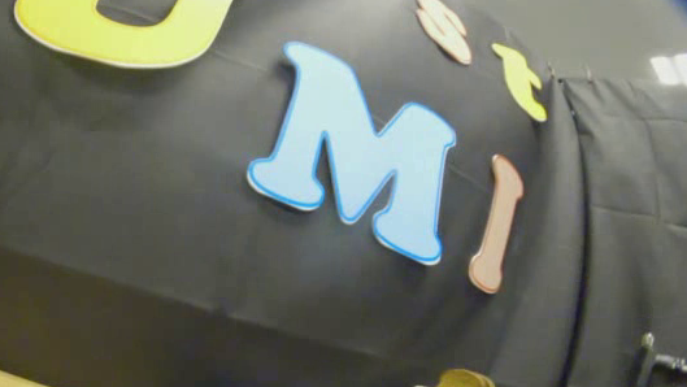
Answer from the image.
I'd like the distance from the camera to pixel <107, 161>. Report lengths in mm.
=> 468 mm
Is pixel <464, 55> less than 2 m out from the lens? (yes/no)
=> yes
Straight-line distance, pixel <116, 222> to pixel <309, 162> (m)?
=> 0.299 m
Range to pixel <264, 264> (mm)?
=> 554 mm
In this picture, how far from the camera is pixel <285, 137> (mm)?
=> 615 mm
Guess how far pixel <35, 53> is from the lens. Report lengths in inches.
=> 17.1 in
